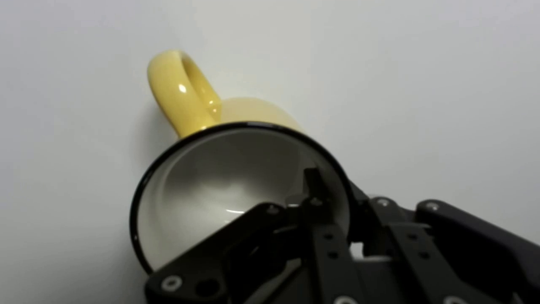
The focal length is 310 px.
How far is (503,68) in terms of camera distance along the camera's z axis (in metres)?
0.225

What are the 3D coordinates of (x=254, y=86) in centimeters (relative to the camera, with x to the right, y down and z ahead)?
(-1.1, -4.3, 19.7)

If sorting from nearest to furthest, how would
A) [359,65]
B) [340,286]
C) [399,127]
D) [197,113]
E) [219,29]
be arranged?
[340,286] < [197,113] < [219,29] < [359,65] < [399,127]

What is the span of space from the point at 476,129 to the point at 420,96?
0.201 feet

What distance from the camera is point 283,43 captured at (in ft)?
0.624

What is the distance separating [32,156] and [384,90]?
0.756 feet

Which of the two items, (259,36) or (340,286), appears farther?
(259,36)

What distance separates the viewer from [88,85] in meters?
0.180

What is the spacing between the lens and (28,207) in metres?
0.200

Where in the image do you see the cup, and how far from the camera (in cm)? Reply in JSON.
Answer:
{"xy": [211, 177], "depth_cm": 20.0}

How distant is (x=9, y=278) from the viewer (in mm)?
217

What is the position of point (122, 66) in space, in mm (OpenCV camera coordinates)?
(-86, -51, 179)

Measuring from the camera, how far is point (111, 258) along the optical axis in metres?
0.226

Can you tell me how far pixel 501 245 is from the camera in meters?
0.099

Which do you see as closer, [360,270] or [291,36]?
[360,270]

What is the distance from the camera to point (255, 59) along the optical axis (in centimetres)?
19.1

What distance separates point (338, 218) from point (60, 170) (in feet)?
0.569

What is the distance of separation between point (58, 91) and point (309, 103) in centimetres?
15.1
